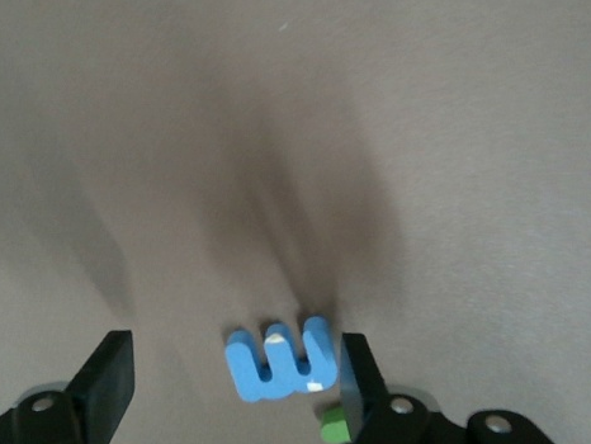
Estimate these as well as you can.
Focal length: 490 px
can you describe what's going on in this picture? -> a black gripper with silver screws reaches in from the bottom of the view over a plain greyish-beige surface. between its jaws is a blue piece shaped like a rounded w or m, with a bit of something bright green near the right jaw. soft shadows stretch across the otherwise empty surface.
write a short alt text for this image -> a blue letter-shaped piece and a bit of green sit near the black jaws of a gripper on a plain pale surface.
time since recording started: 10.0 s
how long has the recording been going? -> it's been going for 10.0 s.
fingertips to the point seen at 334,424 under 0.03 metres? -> no
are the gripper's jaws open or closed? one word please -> open
